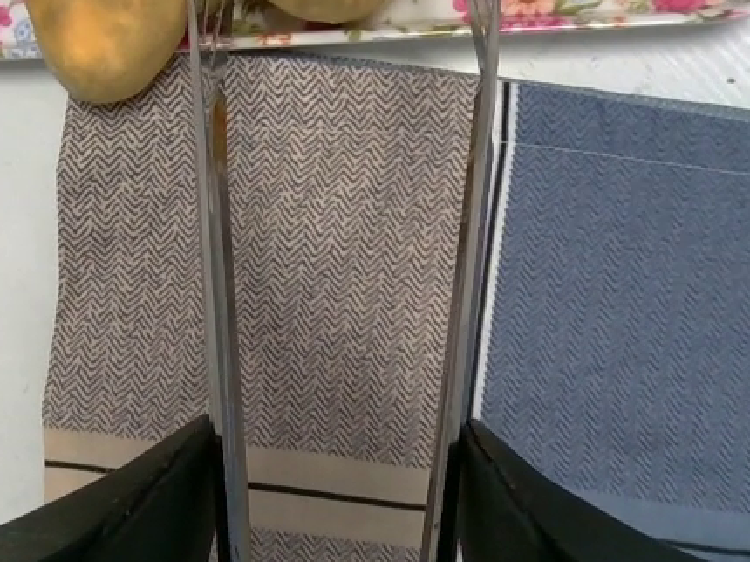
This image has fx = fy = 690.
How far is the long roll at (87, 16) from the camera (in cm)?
19.1
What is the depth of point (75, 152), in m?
0.23
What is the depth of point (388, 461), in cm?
23.6
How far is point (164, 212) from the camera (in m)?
0.23
